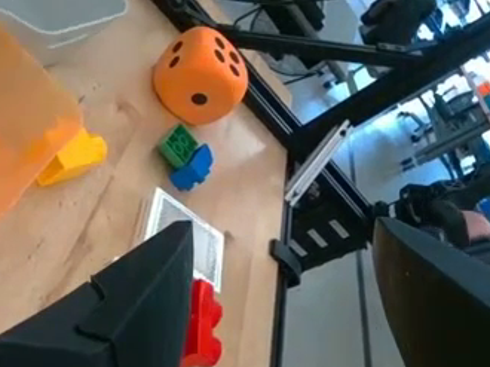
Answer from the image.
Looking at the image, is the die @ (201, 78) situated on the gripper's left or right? left
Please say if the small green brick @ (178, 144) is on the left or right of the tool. left
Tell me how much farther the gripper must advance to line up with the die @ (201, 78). ~0.410 metres
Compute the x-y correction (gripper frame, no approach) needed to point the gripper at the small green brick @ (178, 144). left: 0.070 metres, down: 0.105 metres
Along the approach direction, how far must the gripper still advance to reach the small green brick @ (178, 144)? ~0.362 metres
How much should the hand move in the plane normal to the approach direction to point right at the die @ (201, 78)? left: 0.050 metres, down: 0.047 metres
